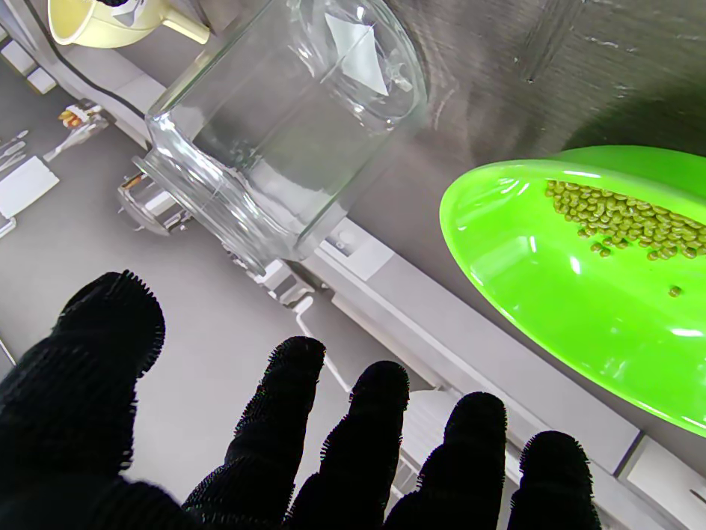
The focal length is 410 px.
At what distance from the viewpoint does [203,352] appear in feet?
1.56

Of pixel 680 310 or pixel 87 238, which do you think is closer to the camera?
pixel 680 310

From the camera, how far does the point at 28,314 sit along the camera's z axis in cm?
50.2

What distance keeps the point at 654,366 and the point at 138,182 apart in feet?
2.11

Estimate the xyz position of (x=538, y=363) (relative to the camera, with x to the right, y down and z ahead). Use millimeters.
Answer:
(205, 110, 471)

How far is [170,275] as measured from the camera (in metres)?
0.53

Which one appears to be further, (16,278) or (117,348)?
(16,278)

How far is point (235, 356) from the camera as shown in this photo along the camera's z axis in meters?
0.47

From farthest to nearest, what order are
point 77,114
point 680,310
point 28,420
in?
1. point 77,114
2. point 680,310
3. point 28,420

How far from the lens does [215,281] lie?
1.703 ft

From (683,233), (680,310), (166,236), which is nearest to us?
(683,233)

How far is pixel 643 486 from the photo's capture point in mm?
412

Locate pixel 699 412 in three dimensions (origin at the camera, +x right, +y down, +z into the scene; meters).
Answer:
(0.167, 0.072, 0.209)

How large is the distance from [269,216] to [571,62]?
139 millimetres

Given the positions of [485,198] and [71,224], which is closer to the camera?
[485,198]

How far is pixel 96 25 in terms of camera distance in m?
0.30

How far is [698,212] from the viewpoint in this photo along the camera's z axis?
0.12 metres

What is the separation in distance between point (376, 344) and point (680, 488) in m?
0.32

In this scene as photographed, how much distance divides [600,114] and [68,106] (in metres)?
0.83

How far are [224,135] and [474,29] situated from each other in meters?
0.12

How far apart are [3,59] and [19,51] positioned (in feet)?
0.12

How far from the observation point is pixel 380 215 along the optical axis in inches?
18.37

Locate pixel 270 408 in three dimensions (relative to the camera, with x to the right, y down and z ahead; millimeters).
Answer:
(-24, 41, 115)
